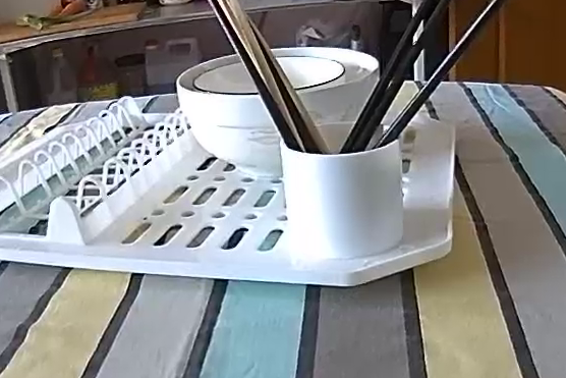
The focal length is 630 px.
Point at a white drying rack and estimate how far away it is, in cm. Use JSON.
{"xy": [122, 192], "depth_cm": 43.6}
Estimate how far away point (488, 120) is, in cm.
57.7
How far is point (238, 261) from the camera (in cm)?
35.0
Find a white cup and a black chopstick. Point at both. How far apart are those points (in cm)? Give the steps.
White cup: pixel (343, 201), depth ≈ 32.9 cm
Black chopstick: pixel (388, 137), depth ≈ 33.2 cm
Difference in the image plane ≈ 4.4 cm
Depth difference = 33.2 - 32.9 = 0.3 cm
Total distance = √(difference in the image plane² + depth difference²) = √(4.4² + 0.3²) = 4.4 cm
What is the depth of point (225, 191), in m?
0.46
